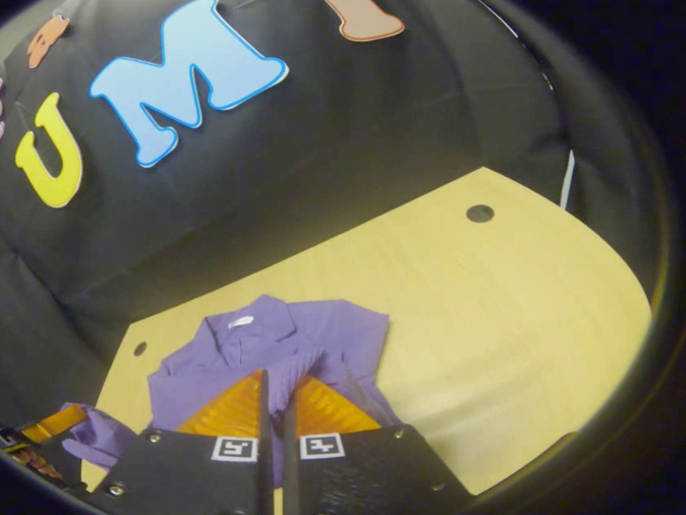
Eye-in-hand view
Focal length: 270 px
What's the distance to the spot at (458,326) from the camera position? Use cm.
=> Seen from the camera, the spot at (458,326) lies at a depth of 30.1 cm.
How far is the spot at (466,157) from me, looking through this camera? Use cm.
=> Measured from the camera, the spot at (466,157) is 50.8 cm away.
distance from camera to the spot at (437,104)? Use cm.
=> In this image, the depth of the spot at (437,104) is roughly 42.2 cm.
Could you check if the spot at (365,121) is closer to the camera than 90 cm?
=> Yes.
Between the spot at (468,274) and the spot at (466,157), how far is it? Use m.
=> Measured point to point, the spot at (466,157) and the spot at (468,274) are 0.328 m apart.
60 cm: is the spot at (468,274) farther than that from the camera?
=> No.
